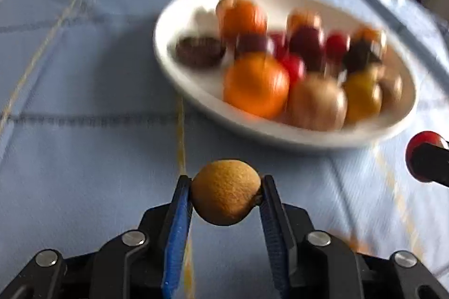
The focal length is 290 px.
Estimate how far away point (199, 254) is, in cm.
15.0
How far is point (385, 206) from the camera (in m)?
0.181
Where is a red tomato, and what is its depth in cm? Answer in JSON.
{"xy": [293, 63], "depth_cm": 22.6}
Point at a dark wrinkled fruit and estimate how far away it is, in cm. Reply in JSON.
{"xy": [196, 50], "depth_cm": 23.8}
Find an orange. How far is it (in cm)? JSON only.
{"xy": [256, 82], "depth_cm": 19.0}
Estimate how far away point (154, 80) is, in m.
0.249
